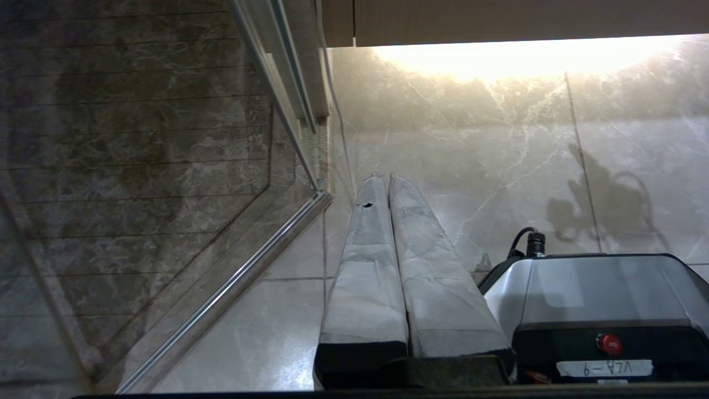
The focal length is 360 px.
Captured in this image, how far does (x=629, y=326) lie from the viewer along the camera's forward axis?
450 millimetres

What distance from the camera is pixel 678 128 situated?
0.78 meters

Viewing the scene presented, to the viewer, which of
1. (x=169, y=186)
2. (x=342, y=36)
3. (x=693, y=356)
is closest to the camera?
(x=693, y=356)

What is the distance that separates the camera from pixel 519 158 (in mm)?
775

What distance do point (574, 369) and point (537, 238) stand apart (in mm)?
179

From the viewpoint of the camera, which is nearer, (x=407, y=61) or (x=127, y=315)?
(x=127, y=315)

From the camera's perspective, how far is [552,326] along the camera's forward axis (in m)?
0.46

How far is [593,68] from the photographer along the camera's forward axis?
0.83 m

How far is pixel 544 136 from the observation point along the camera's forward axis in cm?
78.7

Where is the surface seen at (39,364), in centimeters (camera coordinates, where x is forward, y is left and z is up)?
(63.5, 55.9, -28.7)

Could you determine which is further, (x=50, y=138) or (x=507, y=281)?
(x=50, y=138)

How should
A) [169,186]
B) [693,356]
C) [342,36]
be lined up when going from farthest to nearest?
[169,186], [342,36], [693,356]

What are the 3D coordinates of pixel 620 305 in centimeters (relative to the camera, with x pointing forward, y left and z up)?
(45.8, -35.8, -13.2)

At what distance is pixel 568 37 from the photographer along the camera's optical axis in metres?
0.61

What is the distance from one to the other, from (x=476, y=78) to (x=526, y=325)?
1.942 ft

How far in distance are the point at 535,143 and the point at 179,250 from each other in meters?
0.79

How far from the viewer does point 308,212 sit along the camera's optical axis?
2.331ft

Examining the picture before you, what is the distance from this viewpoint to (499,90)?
0.82 metres

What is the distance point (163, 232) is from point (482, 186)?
2.175ft

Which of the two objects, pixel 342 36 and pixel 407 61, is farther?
pixel 407 61

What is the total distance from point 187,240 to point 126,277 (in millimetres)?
129

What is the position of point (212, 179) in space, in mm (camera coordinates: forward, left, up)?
(737, 287, 53)

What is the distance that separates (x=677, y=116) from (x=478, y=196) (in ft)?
1.68
